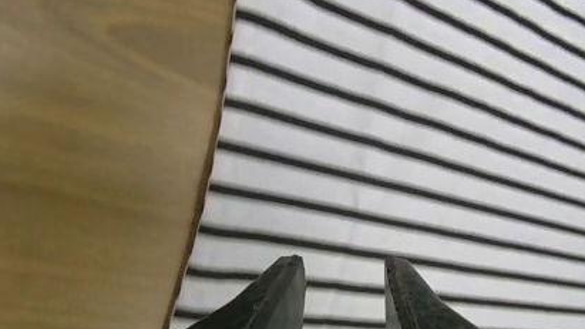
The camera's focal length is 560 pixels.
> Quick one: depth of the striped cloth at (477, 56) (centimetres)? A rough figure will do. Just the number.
31
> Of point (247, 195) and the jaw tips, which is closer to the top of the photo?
point (247, 195)
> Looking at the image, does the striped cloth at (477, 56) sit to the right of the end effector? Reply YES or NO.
YES
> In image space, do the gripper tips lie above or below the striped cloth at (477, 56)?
below
